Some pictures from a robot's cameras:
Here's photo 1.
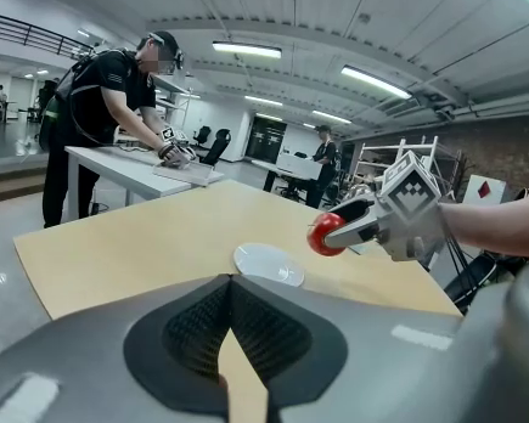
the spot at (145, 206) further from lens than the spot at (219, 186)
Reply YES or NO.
NO
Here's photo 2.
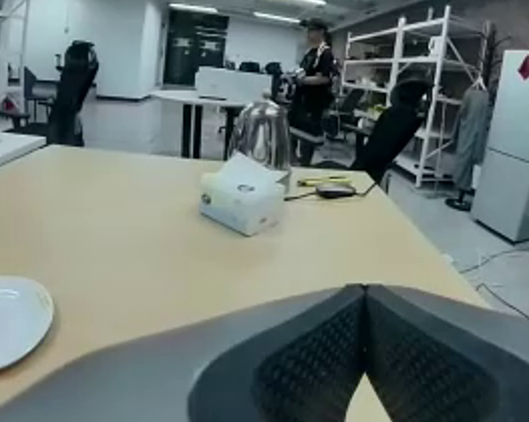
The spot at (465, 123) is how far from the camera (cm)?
around 219.9 cm
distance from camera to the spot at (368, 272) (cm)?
around 45.5 cm
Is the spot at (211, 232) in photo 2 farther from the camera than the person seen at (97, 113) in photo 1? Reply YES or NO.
NO
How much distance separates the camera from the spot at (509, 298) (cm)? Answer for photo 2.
around 137.5 cm
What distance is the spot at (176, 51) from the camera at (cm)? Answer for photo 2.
around 475.0 cm
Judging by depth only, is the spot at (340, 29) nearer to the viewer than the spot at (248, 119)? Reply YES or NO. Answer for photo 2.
NO
